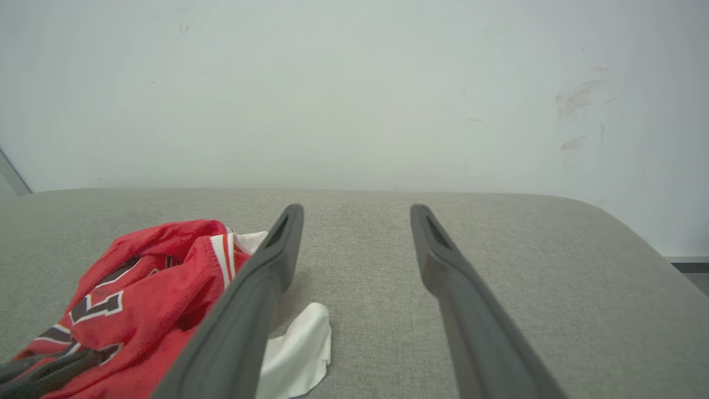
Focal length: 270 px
How much distance separates the camera from the pale wall at x=332, y=83?
0.515 metres.

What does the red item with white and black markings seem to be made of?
It seems to be made of fabric.

Let me check the distance from the pale wall at x=332, y=83 to pixel x=541, y=79.
0.385 metres.

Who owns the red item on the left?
The photo doesn't show who owns it, so I can't tell.

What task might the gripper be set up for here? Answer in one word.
Folding

